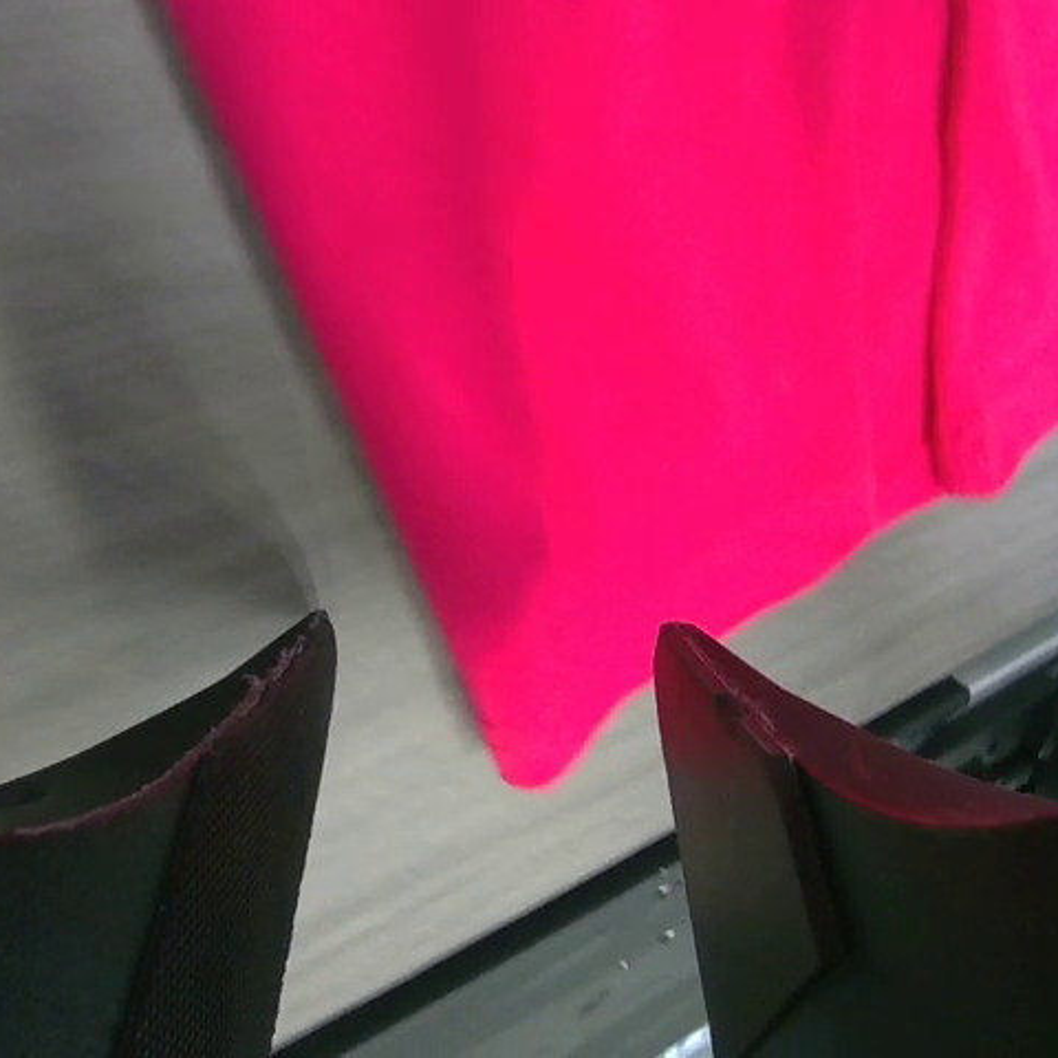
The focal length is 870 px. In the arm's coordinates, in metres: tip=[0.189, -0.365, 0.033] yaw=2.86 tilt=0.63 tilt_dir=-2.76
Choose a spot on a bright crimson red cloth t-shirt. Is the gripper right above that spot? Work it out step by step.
Bright crimson red cloth t-shirt: pixel (682, 292)
Where the gripper would land: (455, 592)
Gap right in the image ≈ 0.047 m
Gap up in the image ≈ 0.051 m
Image right, in the arm's axes = (cos(yaw), sin(yaw)) = (cos(2.86), sin(2.86)) = (-0.961, 0.278)
Image up, in the arm's axes = (-sin(yaw), cos(yaw)) = (-0.278, -0.961)
Move = gap right * image right + gap up * image up = 0.047 * (-0.961, 0.278) + 0.051 * (-0.278, -0.961) = (-0.059, -0.036) m
Target = tip + move = (0.189, -0.365) + (-0.059, -0.036) = (0.130, -0.401) m
Distance to move = sqrt((-0.059)^2 + (-0.036)^2) = 0.069 m
Lined up (within 0.02 m)? 0.069 >= 0.02, so no
